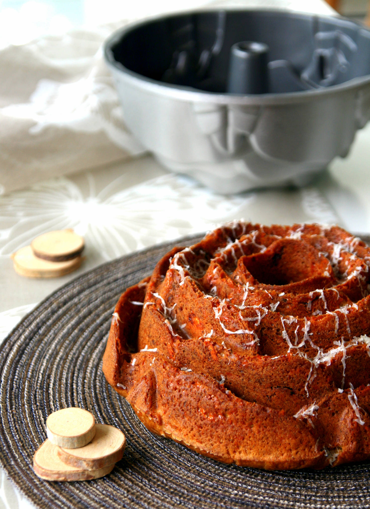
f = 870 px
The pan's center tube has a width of 3.4 cm.
